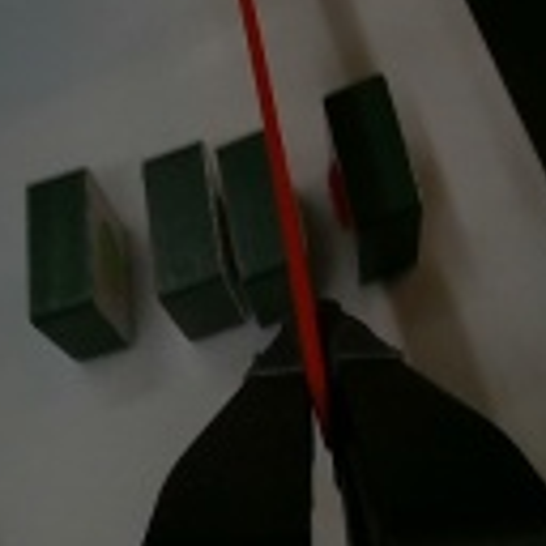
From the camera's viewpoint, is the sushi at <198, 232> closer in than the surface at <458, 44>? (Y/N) Y
